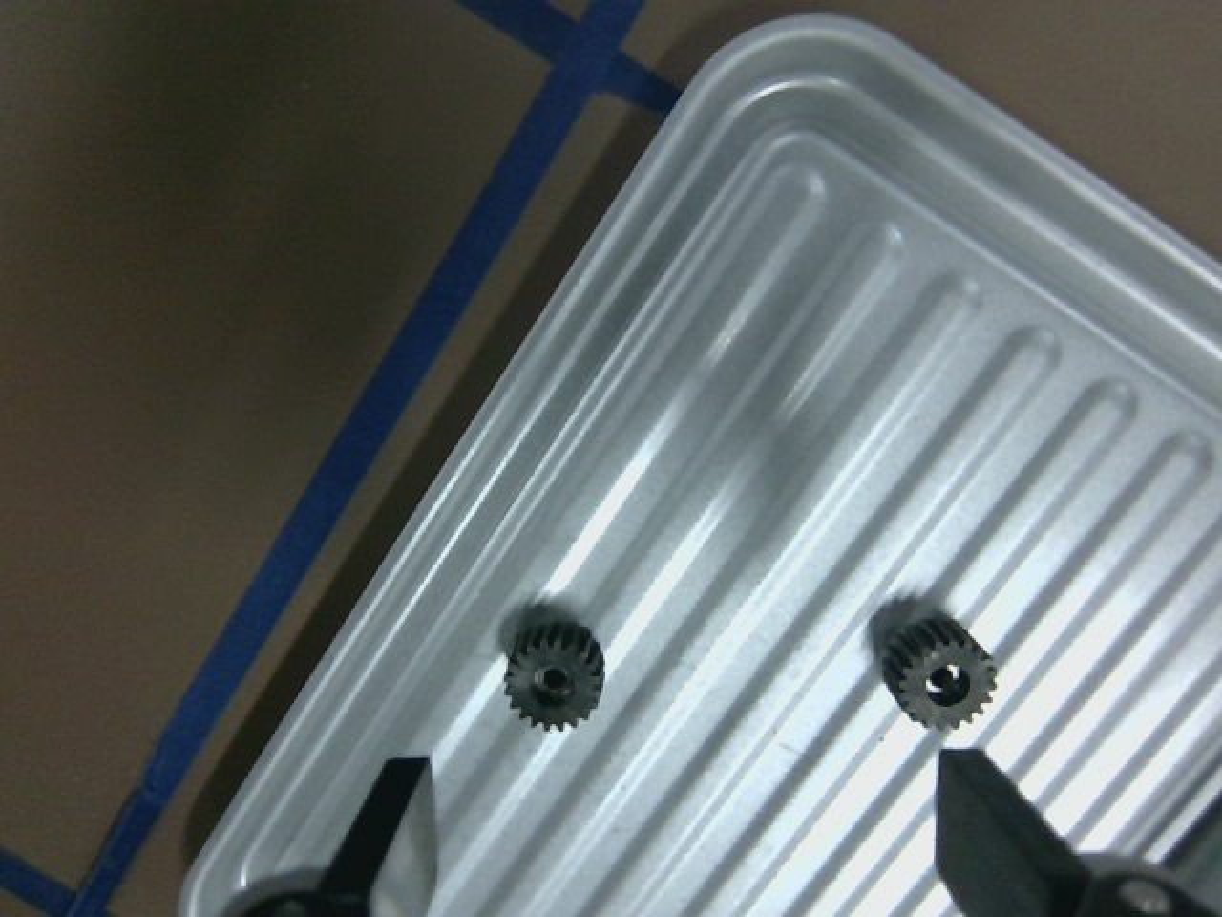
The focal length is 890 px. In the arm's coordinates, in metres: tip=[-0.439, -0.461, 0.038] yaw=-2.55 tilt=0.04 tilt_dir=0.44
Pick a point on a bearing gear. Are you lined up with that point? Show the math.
Bearing gear: at (554, 677)
Spot straight below the gripper: (675, 691)
Offset right in the image ≈ -0.026 m
Offset up in the image ≈ 0.006 m
Image right, in the arm's axes = (cos(yaw), sin(yaw)) = (cos(-2.55), sin(-2.55)) = (-0.830, -0.558)
Image up, in the arm's axes = (-sin(yaw), cos(yaw)) = (0.558, -0.830)
Move = offset right × image right + offset up × image up = -0.026 × (-0.830, -0.558) + 0.006 × (0.558, -0.830) = (0.025, 0.010) m
Goal = tip + move = (-0.439, -0.461) + (0.025, 0.010) = (-0.414, -0.451) m
Length of the move = √(0.025² + 0.010²) = 0.027 m
Lined up (within 0.02 m)? 0.027 ≥ 0.02, so no
